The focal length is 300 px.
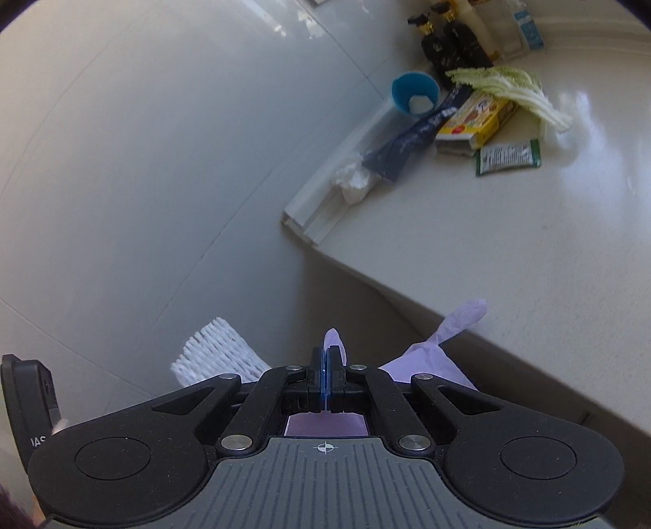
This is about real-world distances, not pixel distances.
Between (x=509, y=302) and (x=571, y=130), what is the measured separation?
210 mm

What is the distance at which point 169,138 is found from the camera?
303 mm

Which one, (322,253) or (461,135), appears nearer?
(461,135)

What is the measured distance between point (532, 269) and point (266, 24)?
422 mm

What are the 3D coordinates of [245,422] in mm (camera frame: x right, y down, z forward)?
(-19, 32, 63)

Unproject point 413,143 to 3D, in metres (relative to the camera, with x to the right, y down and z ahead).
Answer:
(0.105, -0.174, 0.344)

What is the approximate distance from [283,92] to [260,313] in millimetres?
308

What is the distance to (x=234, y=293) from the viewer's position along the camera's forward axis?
1.339 feet

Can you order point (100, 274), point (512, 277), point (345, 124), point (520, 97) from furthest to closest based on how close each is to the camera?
point (345, 124) → point (100, 274) → point (520, 97) → point (512, 277)

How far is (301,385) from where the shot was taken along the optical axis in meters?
0.093

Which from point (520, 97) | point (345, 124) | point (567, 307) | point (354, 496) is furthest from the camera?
point (345, 124)

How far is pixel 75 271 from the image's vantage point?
0.968ft

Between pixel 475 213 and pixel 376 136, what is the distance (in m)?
0.228

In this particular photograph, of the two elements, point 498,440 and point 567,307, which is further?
point 567,307

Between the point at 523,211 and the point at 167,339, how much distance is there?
44.7 centimetres

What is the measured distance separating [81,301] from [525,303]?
0.484 m

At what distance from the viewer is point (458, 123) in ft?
1.019

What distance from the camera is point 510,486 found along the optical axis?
39 mm

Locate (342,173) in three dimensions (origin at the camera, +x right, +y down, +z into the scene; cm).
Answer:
(1.8, -14.2, 38.1)

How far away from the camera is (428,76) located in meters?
0.337

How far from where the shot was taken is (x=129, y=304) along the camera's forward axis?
0.345m

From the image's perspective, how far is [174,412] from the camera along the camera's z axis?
0.068 meters
